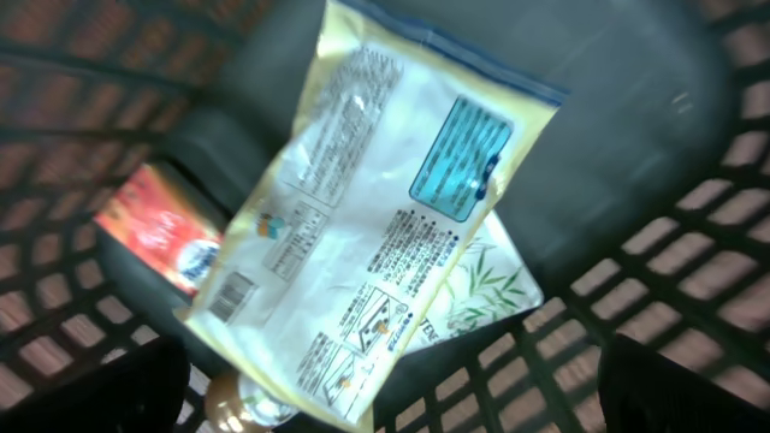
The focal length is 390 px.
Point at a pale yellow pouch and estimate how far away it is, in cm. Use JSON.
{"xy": [421, 120], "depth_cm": 20.0}
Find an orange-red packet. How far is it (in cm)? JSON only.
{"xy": [150, 218], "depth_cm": 22.5}
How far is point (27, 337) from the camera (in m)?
0.201
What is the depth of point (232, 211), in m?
0.252
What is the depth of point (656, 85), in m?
0.218
